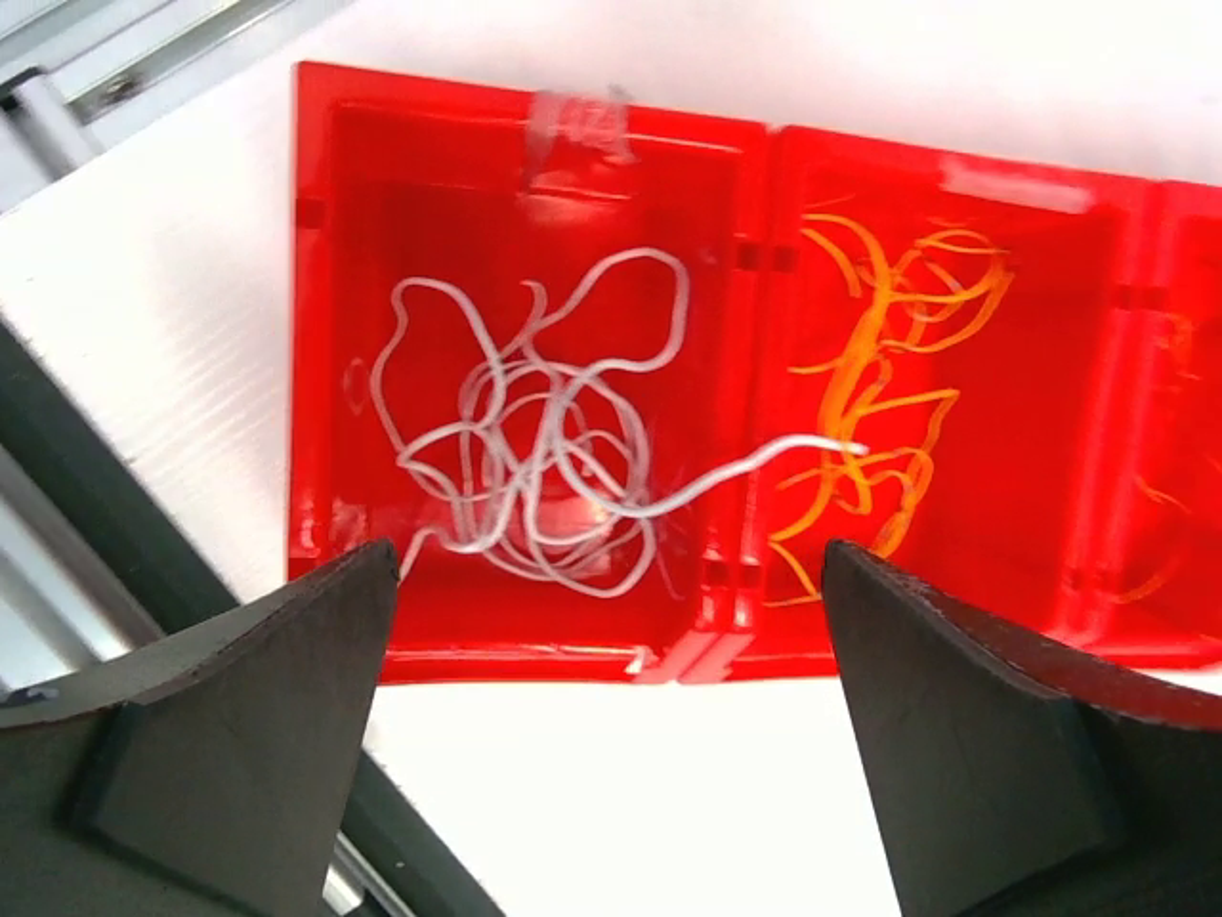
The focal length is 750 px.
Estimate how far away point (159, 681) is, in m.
0.079
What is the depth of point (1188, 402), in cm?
30.7
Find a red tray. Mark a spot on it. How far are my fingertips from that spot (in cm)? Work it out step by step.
Where the fingertips would meet: at (607, 556), depth ≈ 14.9 cm
Red tray: at (1020, 463), depth ≈ 25.1 cm
Forward = object depth - fingertip depth = 25.1 - 14.9 = 10.2 cm
Right of the fingertips ≈ 13.8 cm
Down from the fingertips ≈ -2.0 cm
Total distance = sqrt(forward^2 + right^2 + down^2) = sqrt(10.2^2 + 13.8^2 + (-2.0)^2) = 17.3 cm
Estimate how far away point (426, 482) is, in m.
0.261
